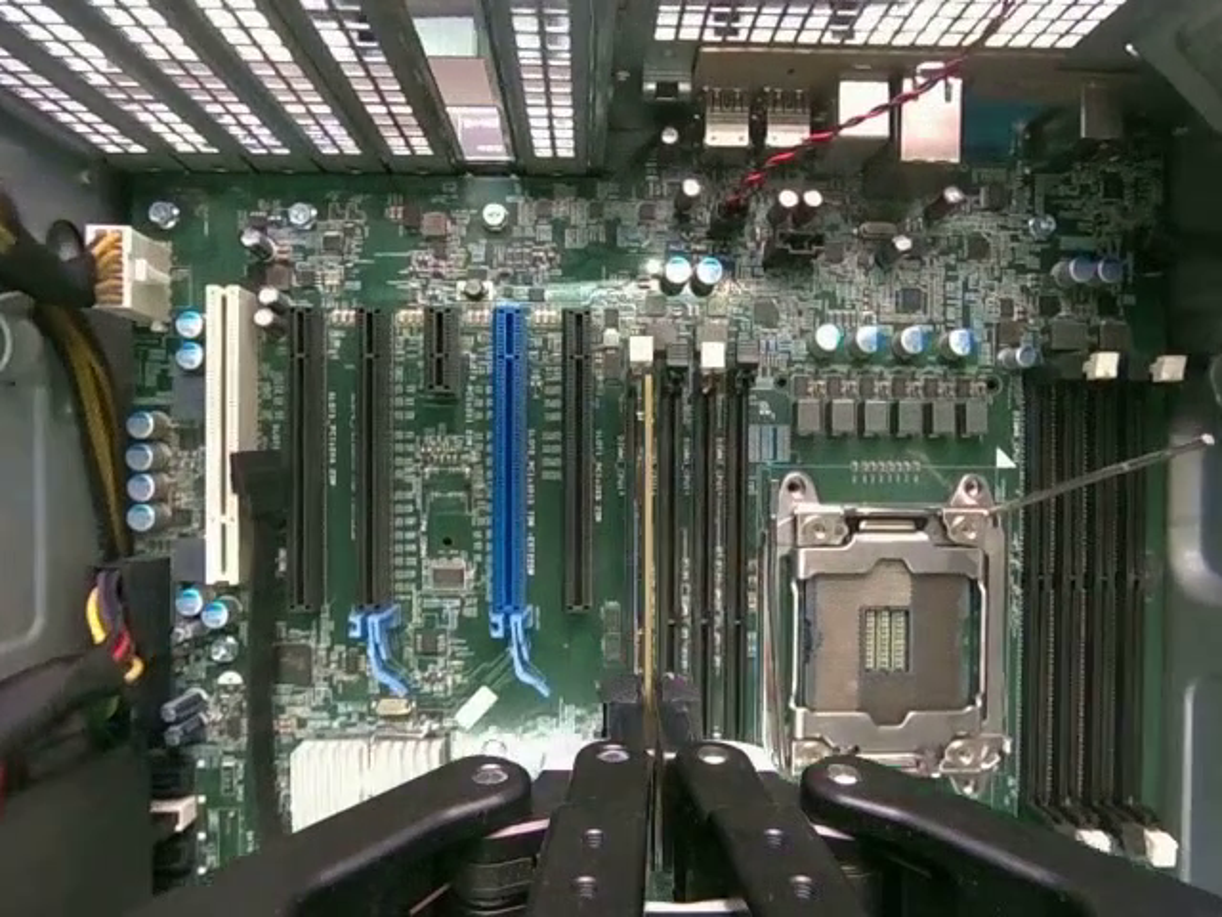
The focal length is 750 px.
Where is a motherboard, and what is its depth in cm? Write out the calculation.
Pixel: (613, 440)
Edges: (132, 526), (1155, 497)
Size in pixels = sqrt((1155 - 132)^2 + (526 - 497)^2) = 1023 px
True size ≈ 31.7 cm
Depth = focal length * true size / size in pixels = 750 * 31.7 / 1023 = 23.2 cm
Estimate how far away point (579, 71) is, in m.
0.171
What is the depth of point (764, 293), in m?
0.234
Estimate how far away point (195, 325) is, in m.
0.221
